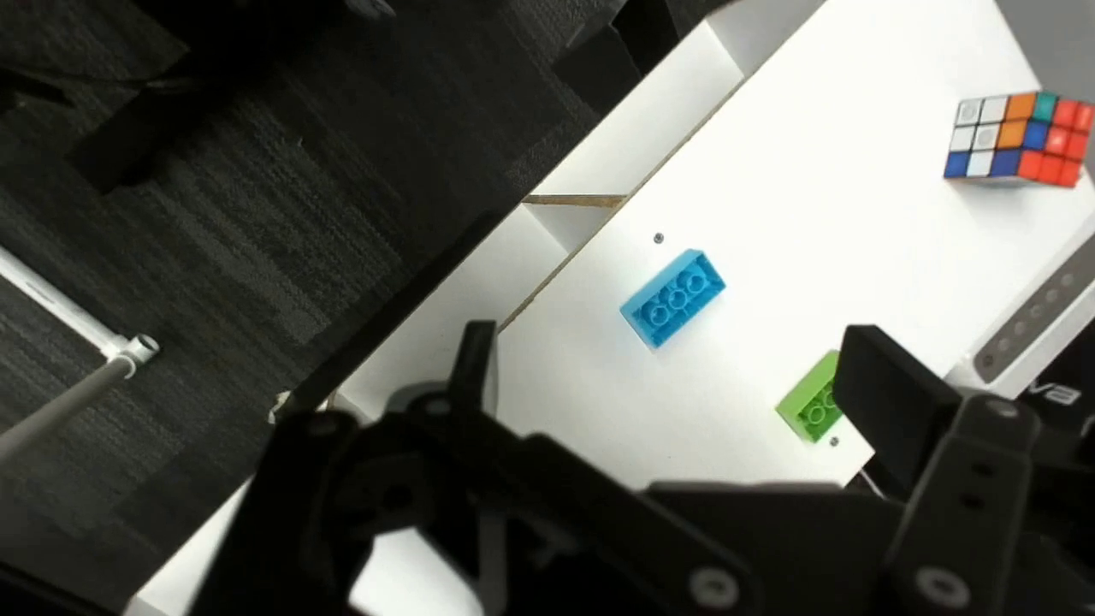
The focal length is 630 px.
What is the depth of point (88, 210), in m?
1.015
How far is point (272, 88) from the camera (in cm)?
104.8
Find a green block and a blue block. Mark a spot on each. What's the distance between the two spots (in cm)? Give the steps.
Green block: at (809, 398), depth: about 46.1 cm
Blue block: at (674, 299), depth: about 42.1 cm
Offset in the image plane: about 12.9 cm
Depth offset = 46.1 - 42.1 = 4.0 cm
Distance = sqrt(offset in the image plane^2 + depth offset^2) = sqrt(12.9^2 + 4.0^2) = 13.5 cm
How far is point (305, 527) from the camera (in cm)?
8.4
